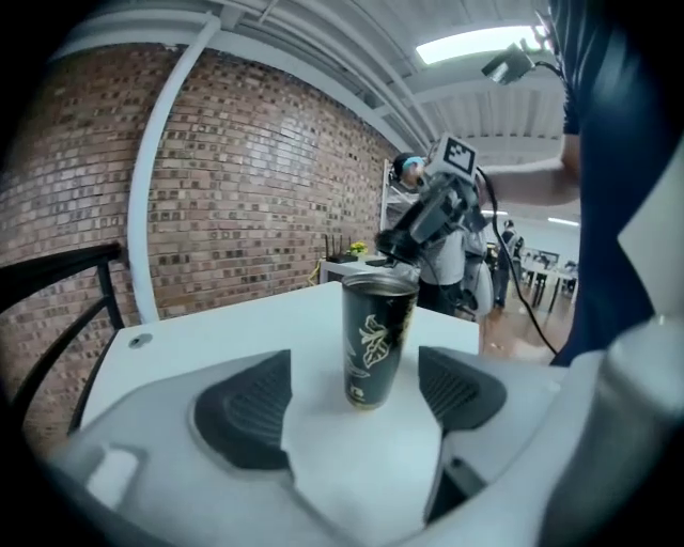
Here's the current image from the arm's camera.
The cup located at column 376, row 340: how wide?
0.075 m.
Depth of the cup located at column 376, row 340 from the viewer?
0.176 m.
